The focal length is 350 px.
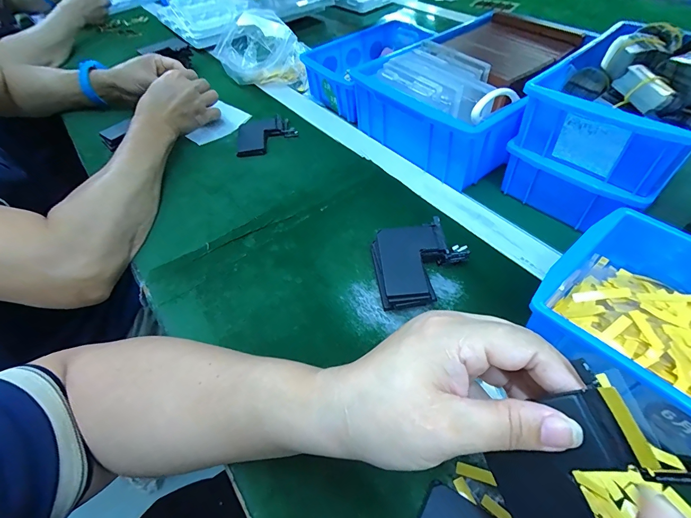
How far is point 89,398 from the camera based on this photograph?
22.0 cm

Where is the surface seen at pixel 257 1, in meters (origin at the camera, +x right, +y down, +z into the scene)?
(-0.214, -0.623, 0.848)

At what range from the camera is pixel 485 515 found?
0.215 metres

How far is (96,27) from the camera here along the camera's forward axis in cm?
88.4

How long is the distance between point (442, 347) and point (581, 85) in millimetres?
332

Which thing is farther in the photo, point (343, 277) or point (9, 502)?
point (343, 277)

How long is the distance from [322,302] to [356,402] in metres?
0.172

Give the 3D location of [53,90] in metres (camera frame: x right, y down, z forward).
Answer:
(-0.477, -0.275, 0.573)

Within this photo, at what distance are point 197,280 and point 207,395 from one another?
174 millimetres

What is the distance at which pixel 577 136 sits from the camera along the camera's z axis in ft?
1.006

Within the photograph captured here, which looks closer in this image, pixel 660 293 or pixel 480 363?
pixel 480 363

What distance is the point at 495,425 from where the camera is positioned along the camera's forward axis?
0.142m

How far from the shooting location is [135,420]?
209mm

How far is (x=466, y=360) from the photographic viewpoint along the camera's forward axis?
0.151m

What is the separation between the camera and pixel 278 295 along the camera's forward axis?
1.082 ft

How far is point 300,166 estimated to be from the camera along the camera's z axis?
451mm

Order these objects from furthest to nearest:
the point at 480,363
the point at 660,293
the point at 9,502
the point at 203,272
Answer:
1. the point at 203,272
2. the point at 660,293
3. the point at 9,502
4. the point at 480,363

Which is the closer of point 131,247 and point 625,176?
point 625,176

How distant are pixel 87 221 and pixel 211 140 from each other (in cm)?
23.3

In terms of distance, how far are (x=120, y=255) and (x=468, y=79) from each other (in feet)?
1.438

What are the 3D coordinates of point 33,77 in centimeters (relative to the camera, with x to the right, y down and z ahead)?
(-51.3, -29.8, 57.6)

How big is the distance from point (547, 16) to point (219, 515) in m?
1.072

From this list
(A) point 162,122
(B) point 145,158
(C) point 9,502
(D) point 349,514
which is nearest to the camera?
(C) point 9,502
